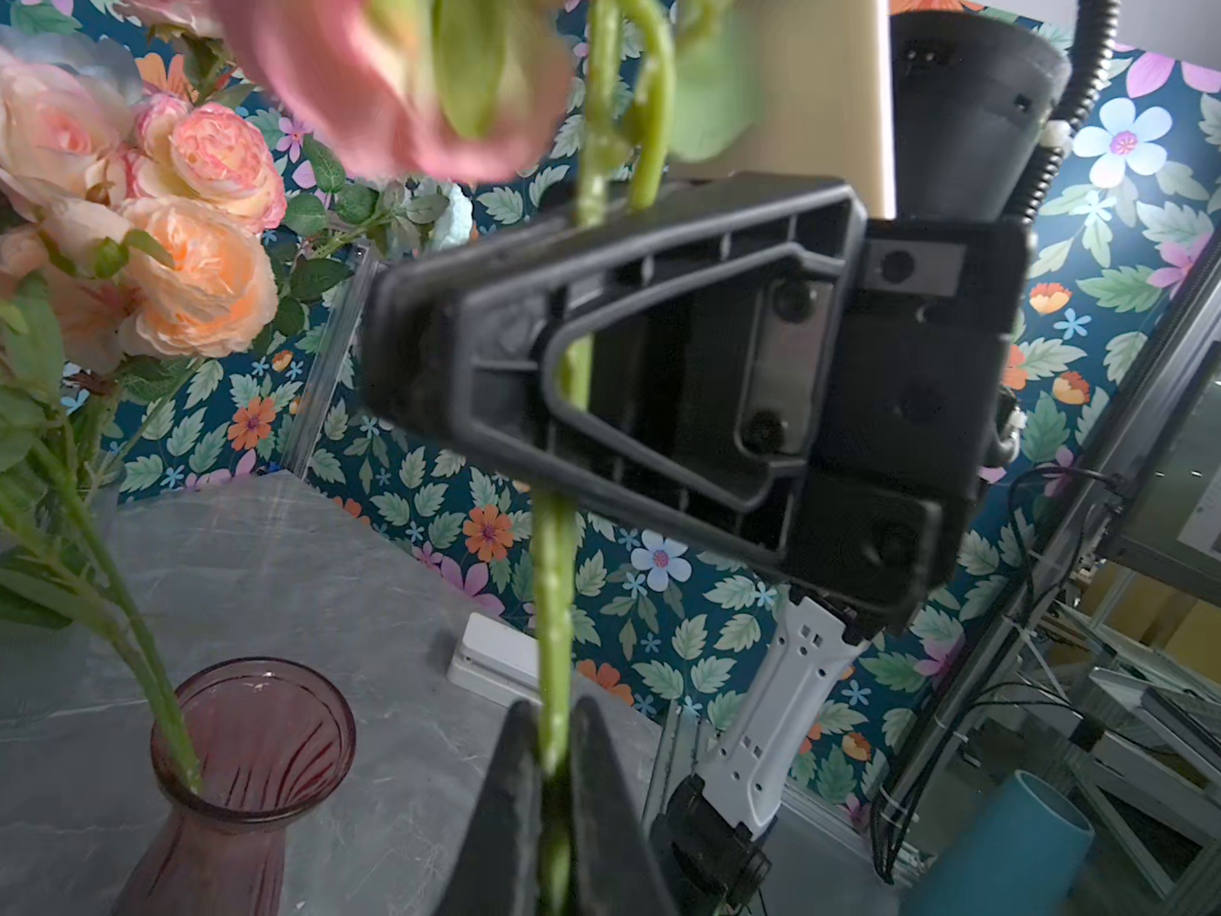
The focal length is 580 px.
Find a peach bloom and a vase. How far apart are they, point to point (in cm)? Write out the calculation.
Peach bloom: pixel (211, 299), depth ≈ 26.7 cm
Vase: pixel (269, 717), depth ≈ 33.8 cm
Gap across the image ≈ 21.6 cm
Depth gap = 33.8 - 26.7 = 7.1 cm
Straight-line distance = √(gap across the image² + depth gap²) = √(21.6² + 7.1²) = 22.7 cm
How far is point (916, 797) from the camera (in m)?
0.745
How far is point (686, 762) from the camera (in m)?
0.785
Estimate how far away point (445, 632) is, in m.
0.813
